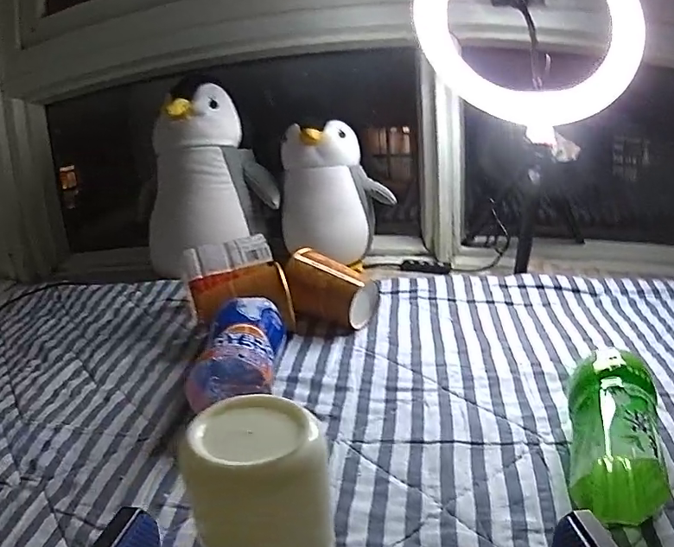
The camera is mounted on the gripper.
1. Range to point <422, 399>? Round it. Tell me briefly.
Somewhere near 42 cm.
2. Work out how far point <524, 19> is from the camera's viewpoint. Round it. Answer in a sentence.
The depth is 61 cm.
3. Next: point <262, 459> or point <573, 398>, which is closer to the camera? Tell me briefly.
Point <262, 459>, it seems.
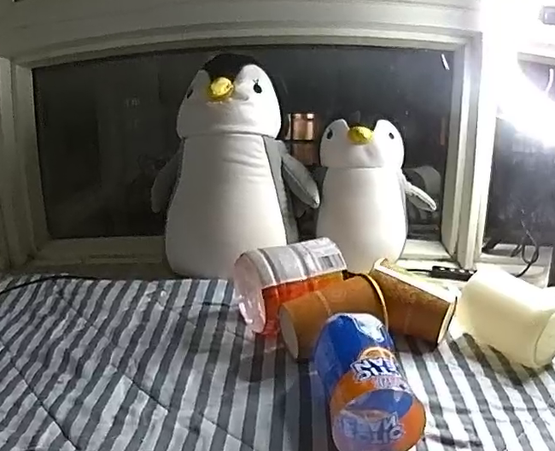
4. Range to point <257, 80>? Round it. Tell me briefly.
Somewhere near 63 cm.
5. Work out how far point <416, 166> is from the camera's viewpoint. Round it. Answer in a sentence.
The depth is 76 cm.
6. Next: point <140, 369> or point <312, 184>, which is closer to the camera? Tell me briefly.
Point <140, 369>, it seems.
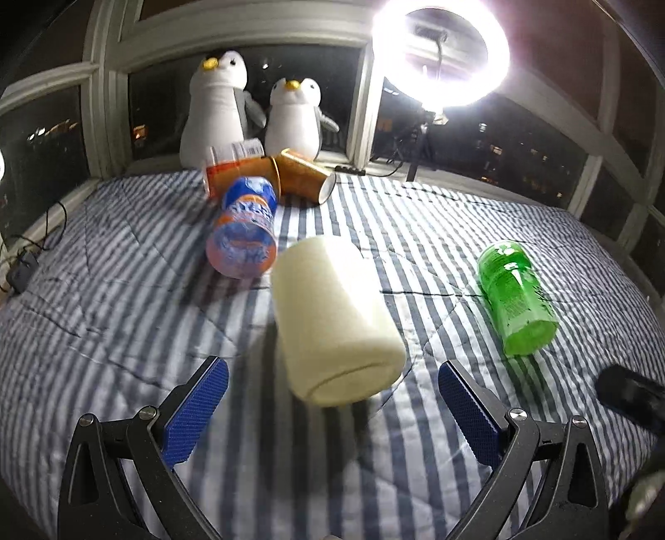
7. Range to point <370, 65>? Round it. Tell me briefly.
Somewhere near 41 cm.
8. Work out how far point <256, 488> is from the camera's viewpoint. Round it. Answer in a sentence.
The depth is 11 cm.
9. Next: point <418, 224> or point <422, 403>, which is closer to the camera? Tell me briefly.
Point <422, 403>, it seems.
